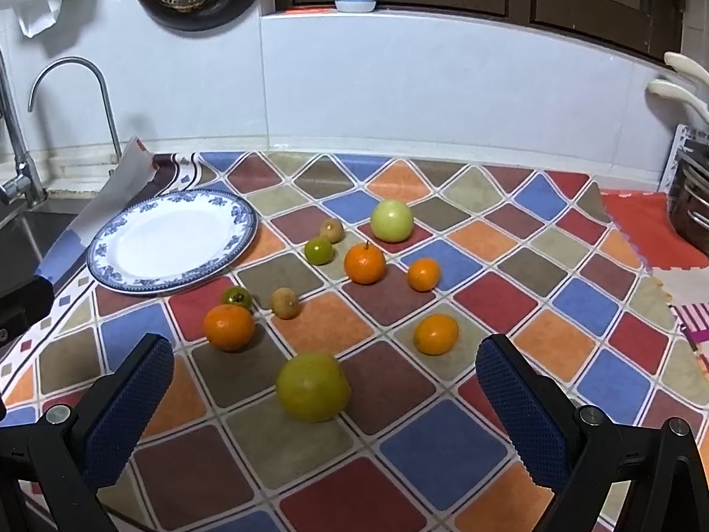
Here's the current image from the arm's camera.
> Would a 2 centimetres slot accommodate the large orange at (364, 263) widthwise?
Nope.
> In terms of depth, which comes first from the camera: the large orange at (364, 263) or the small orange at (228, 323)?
The small orange.
